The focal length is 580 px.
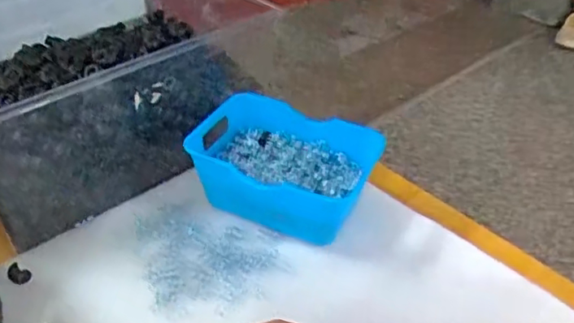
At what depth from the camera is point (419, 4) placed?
1.777 metres

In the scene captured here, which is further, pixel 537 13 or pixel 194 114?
pixel 537 13

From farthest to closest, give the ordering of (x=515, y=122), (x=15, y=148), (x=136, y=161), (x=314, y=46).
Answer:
(x=314, y=46)
(x=515, y=122)
(x=136, y=161)
(x=15, y=148)

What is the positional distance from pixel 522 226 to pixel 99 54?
99.8cm

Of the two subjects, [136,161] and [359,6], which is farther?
[359,6]

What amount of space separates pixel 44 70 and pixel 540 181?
3.799 ft

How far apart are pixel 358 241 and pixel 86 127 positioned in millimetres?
245

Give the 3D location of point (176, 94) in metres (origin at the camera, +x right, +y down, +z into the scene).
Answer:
(-0.096, -0.058, 0.500)

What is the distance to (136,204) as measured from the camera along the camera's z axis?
49.8 centimetres

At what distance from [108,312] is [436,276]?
0.839 feet

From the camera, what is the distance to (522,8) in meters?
1.796

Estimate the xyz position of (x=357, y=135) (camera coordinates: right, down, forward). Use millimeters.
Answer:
(62, -23, 505)

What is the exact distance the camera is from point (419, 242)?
488 millimetres

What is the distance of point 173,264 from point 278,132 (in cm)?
15.5

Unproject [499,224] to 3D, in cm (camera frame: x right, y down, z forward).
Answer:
(45.1, 13.4, 121.9)

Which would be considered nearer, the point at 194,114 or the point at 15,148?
the point at 15,148

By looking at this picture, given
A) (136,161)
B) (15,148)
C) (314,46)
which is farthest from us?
(314,46)

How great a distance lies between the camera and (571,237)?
3.983 ft

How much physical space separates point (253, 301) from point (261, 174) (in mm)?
113

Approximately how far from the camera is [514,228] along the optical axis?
1.210 meters

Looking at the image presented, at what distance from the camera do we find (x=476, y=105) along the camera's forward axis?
149.8cm

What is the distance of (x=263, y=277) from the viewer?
448 millimetres

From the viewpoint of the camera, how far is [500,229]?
4.014ft
